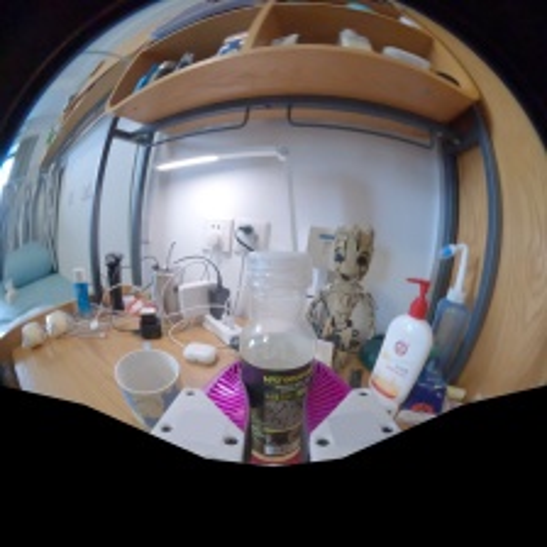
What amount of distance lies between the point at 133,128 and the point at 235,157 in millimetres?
437

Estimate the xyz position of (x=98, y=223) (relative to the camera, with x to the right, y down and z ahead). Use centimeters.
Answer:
(-45.9, -12.7, 39.8)

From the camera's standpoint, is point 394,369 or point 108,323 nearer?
point 394,369

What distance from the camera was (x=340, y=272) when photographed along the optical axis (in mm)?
328

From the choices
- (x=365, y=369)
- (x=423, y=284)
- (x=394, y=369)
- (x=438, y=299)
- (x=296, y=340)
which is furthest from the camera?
(x=438, y=299)

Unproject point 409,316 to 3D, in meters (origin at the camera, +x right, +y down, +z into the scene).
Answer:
(0.183, 0.060, 0.245)

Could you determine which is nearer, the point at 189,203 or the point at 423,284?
the point at 423,284

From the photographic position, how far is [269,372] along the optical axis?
0.095 meters

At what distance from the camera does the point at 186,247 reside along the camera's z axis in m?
0.562

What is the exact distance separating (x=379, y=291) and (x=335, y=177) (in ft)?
0.936

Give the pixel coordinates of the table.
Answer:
[86, 379]

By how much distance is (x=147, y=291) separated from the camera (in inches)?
22.67

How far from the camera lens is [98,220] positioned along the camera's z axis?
15.60 inches

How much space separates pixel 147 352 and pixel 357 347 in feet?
1.333

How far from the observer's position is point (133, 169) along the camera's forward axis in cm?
52.7

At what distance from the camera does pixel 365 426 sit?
0.063 metres

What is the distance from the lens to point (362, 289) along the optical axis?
33.6 centimetres

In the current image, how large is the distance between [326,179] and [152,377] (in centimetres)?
49.9
